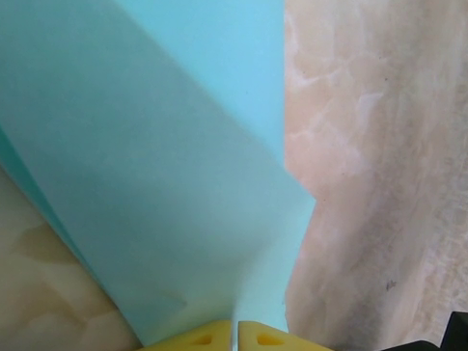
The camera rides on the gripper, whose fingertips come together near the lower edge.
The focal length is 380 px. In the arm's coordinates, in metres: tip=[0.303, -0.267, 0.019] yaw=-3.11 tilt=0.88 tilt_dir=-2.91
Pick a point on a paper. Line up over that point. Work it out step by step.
Paper: pixel (171, 128)
Spot straight below the gripper: (218, 329)
Offset right in the image ≈ -0.009 m
Offset up in the image ≈ 0.051 m
Image right, in the arm's axes = (cos(yaw), sin(yaw)) = (cos(-3.11), sin(-3.11)) = (-1.000, -0.032)
Image up, in the arm's axes = (-sin(yaw), cos(yaw)) = (0.032, -1.000)
Move = offset right · image right + offset up · image up = -0.009 · (-1.000, -0.032) + 0.051 · (0.032, -1.000) = (0.011, -0.051) m
New position = tip + move = (0.303, -0.267) + (0.011, -0.051) = (0.314, -0.318) m
Length of the move = √(0.011² + (-0.051)²) = 0.052 m
Lined up already (within 0.02 m)? 0.052 ≥ 0.02, so no
